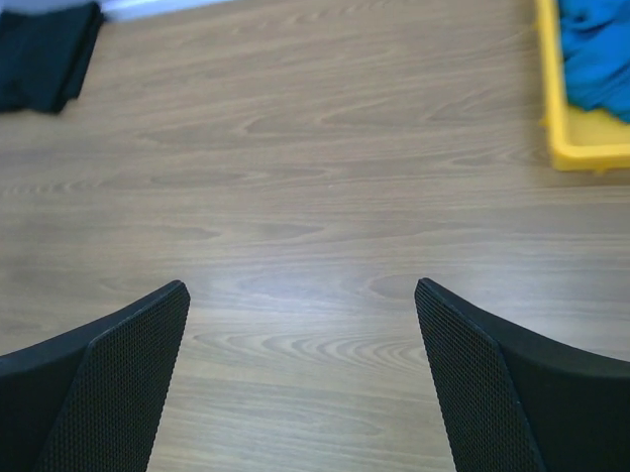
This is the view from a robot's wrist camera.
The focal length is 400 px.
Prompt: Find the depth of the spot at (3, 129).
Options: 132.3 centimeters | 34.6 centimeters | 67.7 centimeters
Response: 67.7 centimeters

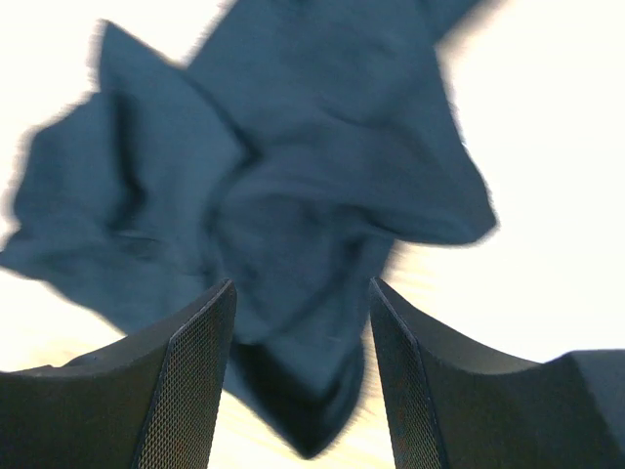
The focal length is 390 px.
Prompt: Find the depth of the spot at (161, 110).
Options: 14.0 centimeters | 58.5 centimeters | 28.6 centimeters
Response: 28.6 centimeters

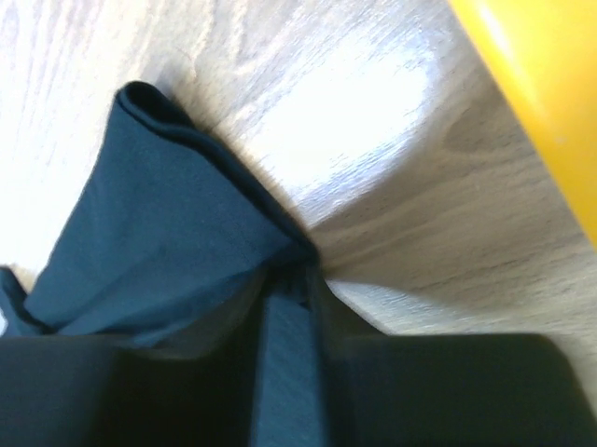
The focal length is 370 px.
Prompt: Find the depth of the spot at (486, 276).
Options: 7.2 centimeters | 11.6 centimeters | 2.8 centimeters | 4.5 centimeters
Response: 11.6 centimeters

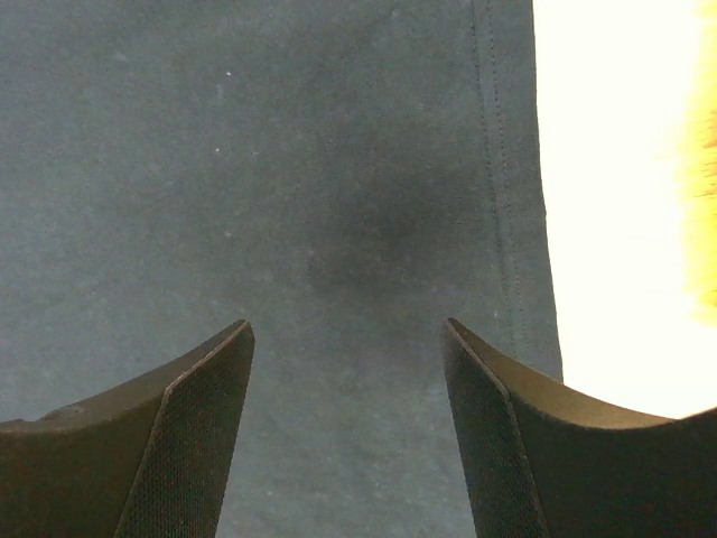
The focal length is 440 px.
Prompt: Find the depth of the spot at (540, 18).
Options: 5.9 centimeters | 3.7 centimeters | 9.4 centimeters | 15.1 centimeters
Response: 15.1 centimeters

